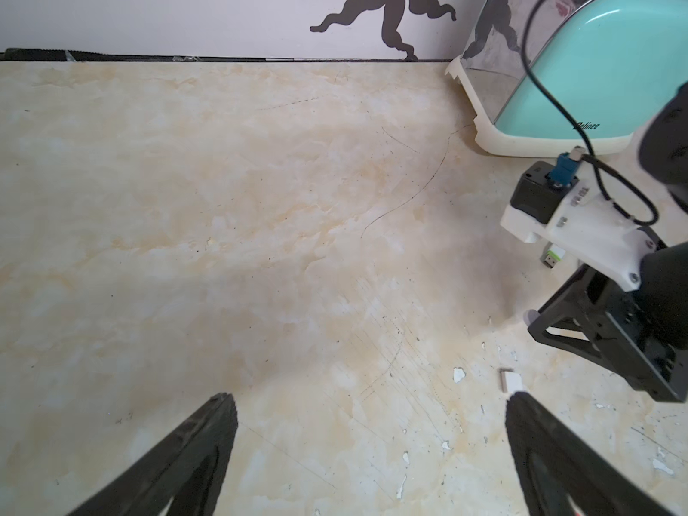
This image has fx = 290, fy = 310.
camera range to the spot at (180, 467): 75 mm.
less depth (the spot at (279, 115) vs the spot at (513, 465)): The spot at (513, 465).
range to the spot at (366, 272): 296 mm.
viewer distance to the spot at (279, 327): 264 mm.
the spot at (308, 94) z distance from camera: 395 mm.
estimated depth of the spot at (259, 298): 273 mm.
